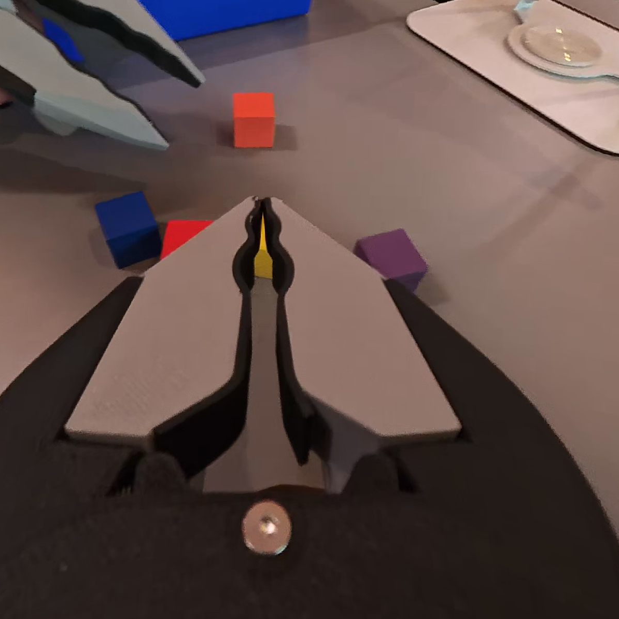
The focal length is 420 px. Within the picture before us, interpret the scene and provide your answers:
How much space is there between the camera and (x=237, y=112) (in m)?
0.238

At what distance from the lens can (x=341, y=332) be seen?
8.5 cm

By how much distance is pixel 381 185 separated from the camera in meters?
0.257

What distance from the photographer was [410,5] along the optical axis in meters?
0.378

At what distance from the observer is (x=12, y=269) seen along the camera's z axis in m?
0.198

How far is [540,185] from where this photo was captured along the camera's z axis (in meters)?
0.274

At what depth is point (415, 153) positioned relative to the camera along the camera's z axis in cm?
27.5

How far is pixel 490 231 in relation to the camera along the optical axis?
9.85 inches

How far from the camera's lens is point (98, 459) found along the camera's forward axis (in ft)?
0.203

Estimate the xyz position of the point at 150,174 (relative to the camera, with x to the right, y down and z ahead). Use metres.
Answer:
(-0.099, -0.085, 0.239)

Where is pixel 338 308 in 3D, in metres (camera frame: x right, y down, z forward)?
(0.005, -0.001, 0.090)

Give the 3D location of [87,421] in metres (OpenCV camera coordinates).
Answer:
(-0.035, 0.017, 0.066)

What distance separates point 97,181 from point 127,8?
0.098m

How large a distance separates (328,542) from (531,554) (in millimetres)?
25
